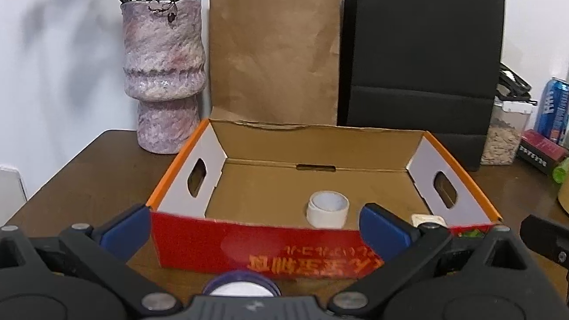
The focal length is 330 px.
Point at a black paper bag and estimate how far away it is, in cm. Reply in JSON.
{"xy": [422, 31], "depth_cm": 41.8}
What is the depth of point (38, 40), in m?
0.583
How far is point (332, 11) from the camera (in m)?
0.472
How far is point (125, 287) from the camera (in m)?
0.063
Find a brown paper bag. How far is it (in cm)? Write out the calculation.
Pixel: (275, 35)
Opposite edges: (209, 26), (339, 29)
Size in the image = sqrt((339 - 209)^2 + (29 - 26)^2) = 130 px
True size: about 20.8 cm
Distance from the camera = focal length * true size / size in the image = 330 * 20.8 / 130 = 52.8 cm
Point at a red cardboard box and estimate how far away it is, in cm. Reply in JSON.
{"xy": [227, 205], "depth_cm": 39.6}
